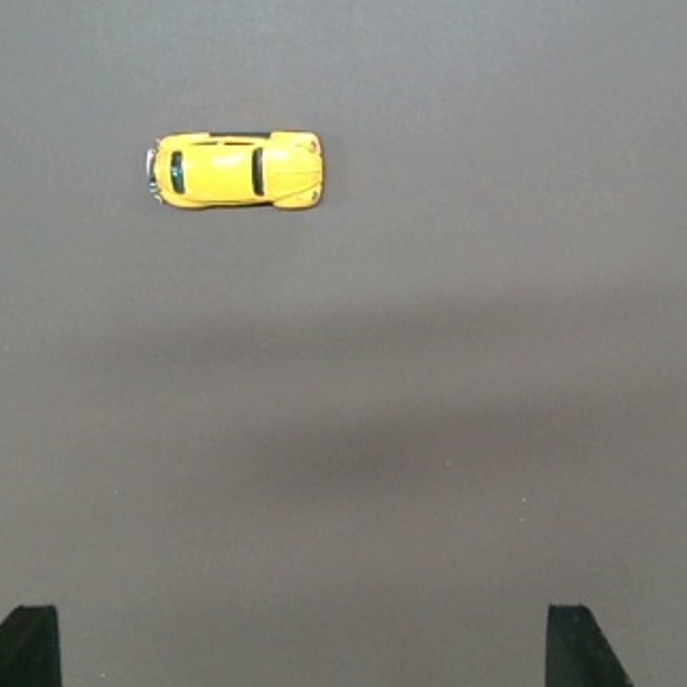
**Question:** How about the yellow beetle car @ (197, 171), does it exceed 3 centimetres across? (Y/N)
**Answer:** Y.

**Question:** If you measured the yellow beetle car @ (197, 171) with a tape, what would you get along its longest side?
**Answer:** Approx. 110 millimetres.

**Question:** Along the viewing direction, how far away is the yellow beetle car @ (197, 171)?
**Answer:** Approx. 503 millimetres.

